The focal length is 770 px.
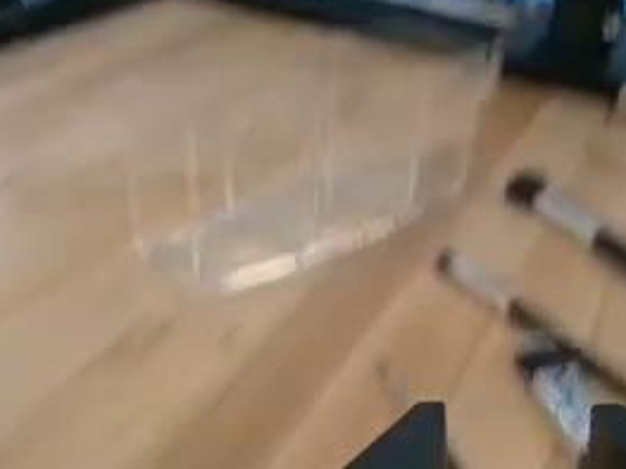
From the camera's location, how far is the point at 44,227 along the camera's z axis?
0.406 meters

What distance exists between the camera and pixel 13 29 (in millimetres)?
635

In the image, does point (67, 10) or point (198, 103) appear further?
point (67, 10)

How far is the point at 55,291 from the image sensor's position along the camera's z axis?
360 mm

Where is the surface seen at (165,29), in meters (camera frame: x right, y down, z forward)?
(-0.117, -0.166, 0.684)

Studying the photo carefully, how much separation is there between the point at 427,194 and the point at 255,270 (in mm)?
125

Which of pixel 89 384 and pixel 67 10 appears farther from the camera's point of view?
pixel 67 10

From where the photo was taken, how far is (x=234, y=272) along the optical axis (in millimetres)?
377

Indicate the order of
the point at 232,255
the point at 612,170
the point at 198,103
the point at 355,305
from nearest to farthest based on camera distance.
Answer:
the point at 355,305 < the point at 232,255 < the point at 612,170 < the point at 198,103

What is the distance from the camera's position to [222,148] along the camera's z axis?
490mm

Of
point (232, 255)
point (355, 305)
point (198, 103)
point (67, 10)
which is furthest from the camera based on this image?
point (67, 10)

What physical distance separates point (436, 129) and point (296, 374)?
0.271m

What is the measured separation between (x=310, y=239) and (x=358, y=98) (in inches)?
7.81

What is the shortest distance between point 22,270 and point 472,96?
13.96 inches

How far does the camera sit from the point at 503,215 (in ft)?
1.422

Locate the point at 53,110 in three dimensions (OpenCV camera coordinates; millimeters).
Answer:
(-159, -76, 530)

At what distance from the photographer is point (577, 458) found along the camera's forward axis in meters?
0.273

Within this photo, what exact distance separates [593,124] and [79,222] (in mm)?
364

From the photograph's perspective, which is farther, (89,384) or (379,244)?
(379,244)

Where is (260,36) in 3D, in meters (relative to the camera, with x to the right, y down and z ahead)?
(-0.040, -0.164, 0.684)

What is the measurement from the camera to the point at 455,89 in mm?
605

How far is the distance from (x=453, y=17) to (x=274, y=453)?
0.537 metres

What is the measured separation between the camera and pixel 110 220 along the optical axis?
1.360 ft
